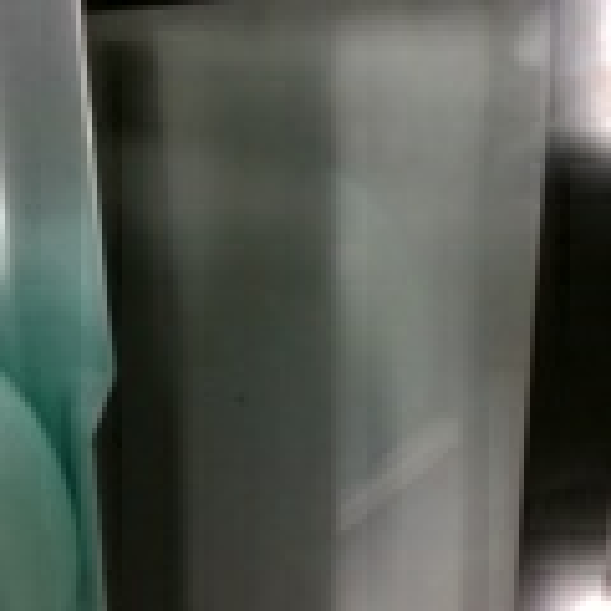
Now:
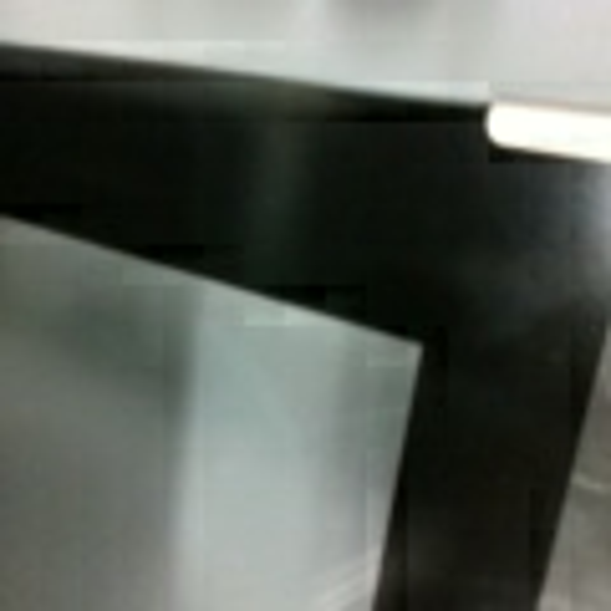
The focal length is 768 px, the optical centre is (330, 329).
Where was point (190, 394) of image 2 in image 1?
[329, 163]
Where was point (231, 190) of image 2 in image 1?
out of view
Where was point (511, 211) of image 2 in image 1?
out of view
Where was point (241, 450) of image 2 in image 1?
[376, 195]
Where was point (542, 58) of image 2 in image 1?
out of view
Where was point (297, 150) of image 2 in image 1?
out of view
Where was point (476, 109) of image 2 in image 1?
out of view
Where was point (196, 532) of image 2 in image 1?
[348, 271]
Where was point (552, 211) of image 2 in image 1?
out of view
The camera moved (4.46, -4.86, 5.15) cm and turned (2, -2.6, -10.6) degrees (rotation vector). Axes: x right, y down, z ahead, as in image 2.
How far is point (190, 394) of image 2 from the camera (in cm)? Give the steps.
In image 1: (329, 163)
Lens distortion: small
Corrected for the turn = (329, 163) rotated by (-2, 2.6, 10.6) degrees = (392, 196)
Parallax in x = 392 - 190 = 202 px
Pixels from centre = 392 - 330 = 62 px
Depth = (focal length · move right - pixels from centre · move ahead) / parallax = (768 · 4.46 - 62 · 5.15) / 202 = (3425.28 - 319.3) / 202 = 3105.98 / 202 = 15.4 cm
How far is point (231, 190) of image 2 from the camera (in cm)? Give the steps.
In image 1: out of view, so can't triangulate
Estimated depth ≈ 9.1 cm
